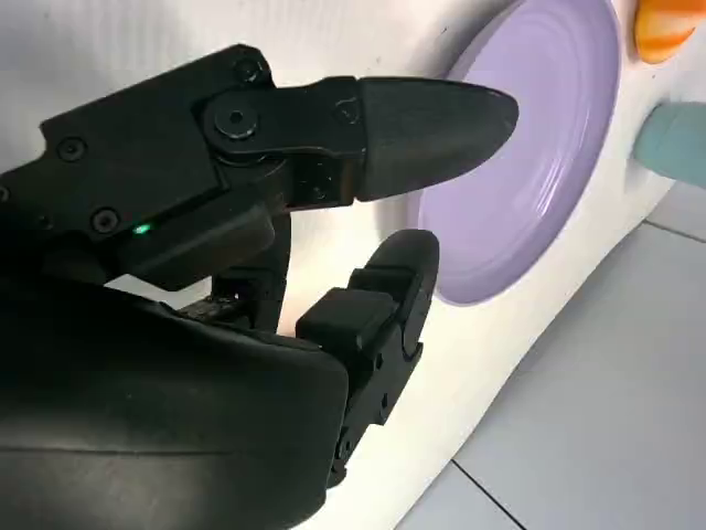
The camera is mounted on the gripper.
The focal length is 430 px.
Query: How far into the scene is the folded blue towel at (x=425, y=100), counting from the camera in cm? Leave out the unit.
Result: Folded blue towel not visible
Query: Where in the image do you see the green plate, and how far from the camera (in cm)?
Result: Green plate not visible
Query: Camera distance of pixel (x=463, y=494) in cm? Leave out the unit.
Result: 53.1
